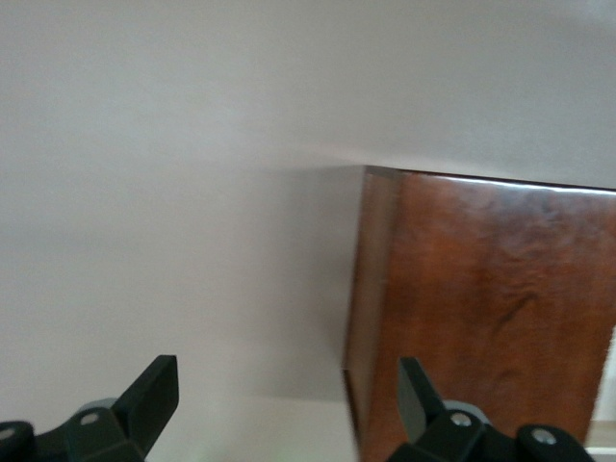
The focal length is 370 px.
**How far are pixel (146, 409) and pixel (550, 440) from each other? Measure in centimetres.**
12

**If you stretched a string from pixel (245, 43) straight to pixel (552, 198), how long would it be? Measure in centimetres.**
44

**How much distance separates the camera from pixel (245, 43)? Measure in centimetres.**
53

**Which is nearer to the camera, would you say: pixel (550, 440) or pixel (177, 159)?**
pixel (550, 440)

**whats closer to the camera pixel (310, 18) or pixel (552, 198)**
pixel (552, 198)

